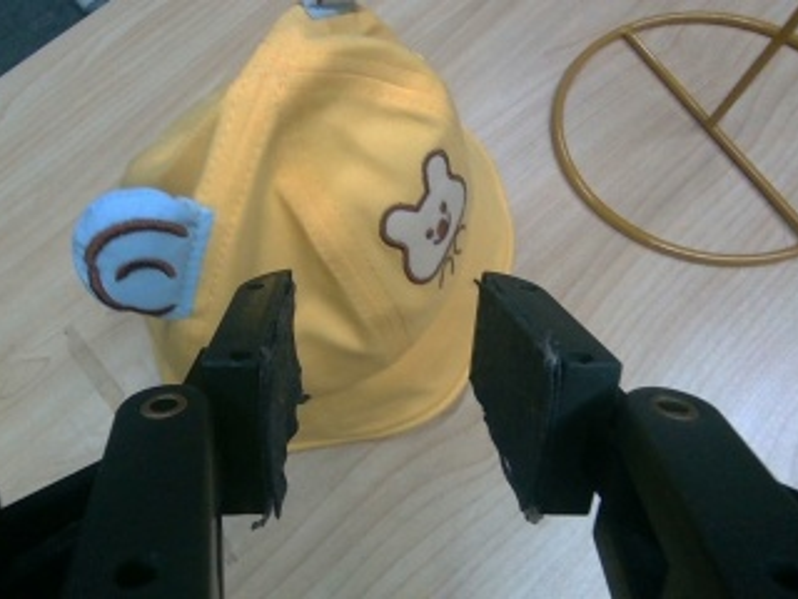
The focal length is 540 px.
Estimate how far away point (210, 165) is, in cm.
16.2
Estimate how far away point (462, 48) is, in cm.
32.8
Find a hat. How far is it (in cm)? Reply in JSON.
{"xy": [332, 250], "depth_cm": 18.7}
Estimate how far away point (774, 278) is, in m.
0.256
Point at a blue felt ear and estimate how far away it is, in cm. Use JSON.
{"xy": [145, 250], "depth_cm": 15.7}
